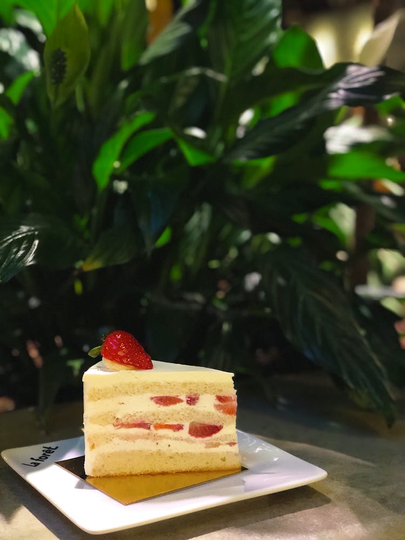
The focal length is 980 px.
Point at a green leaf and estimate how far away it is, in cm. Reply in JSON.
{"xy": [325, 326], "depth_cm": 76.3}
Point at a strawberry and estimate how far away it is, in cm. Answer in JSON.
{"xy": [123, 352], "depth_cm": 64.2}
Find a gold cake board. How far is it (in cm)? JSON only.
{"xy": [141, 481], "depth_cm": 63.1}
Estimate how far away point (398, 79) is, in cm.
76.0
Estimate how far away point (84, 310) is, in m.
0.898
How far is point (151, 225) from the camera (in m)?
0.751
